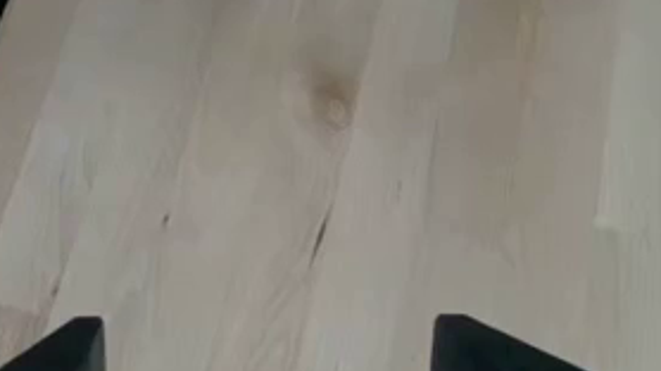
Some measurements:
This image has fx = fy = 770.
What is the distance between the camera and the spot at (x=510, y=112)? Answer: 471 millimetres.
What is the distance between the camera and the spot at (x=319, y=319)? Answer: 422 millimetres.
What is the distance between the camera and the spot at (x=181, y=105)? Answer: 466 millimetres.
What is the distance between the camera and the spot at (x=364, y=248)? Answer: 438 millimetres.
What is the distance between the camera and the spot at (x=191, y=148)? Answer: 456 millimetres.
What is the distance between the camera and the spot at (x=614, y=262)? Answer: 441 millimetres.
